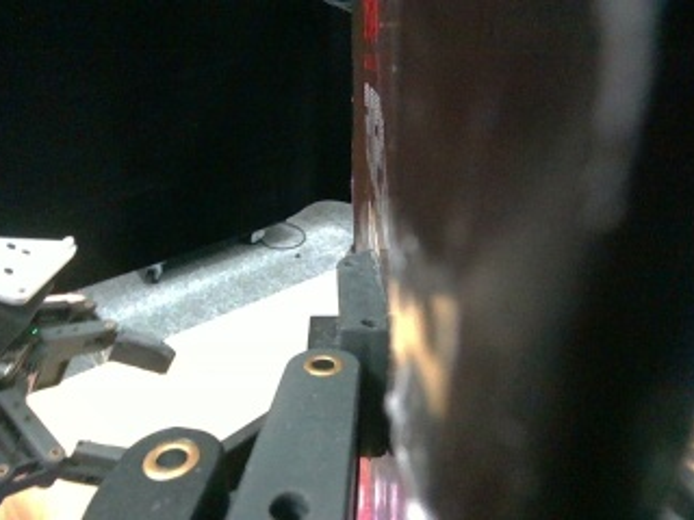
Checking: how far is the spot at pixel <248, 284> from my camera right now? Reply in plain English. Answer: 159 centimeters, roughly.
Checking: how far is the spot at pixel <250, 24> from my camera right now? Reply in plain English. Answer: 126 centimeters, roughly.
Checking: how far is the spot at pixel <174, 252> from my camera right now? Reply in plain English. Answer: 148 centimeters, roughly.
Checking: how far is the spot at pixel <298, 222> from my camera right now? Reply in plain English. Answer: 197 centimeters, roughly.
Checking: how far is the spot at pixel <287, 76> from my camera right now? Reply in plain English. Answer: 141 centimeters, roughly.
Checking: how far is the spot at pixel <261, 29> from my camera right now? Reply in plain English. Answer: 129 centimeters, roughly.
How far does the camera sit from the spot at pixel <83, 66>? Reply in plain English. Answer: Depth: 105 centimeters.
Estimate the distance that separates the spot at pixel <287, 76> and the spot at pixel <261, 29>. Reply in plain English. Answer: It comes to 16 centimeters.
